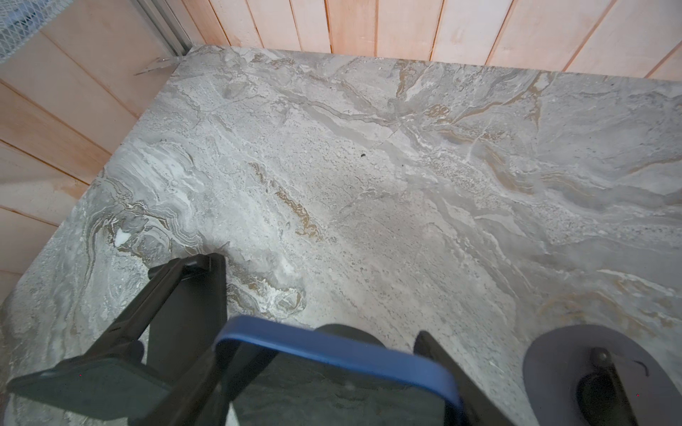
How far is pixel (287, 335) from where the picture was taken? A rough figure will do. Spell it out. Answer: Seven centimetres.
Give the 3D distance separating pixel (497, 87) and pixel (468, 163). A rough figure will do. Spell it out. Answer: Ten centimetres.
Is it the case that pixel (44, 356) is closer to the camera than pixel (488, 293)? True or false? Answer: False.
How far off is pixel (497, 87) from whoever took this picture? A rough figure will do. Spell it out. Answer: Twenty-five centimetres.
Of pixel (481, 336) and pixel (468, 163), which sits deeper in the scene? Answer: Pixel (468, 163).
